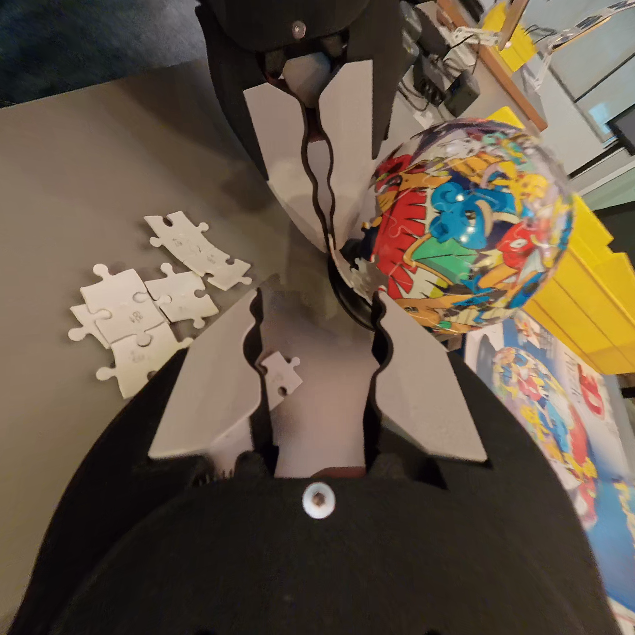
camera range to the surface at (247,422): 7 centimetres
depth reading for the surface at (74,42): 21 centimetres
the surface at (414,607) depth (from camera): 4 centimetres
range offset the surface at (525,73) behind the surface at (387,447): 152 centimetres
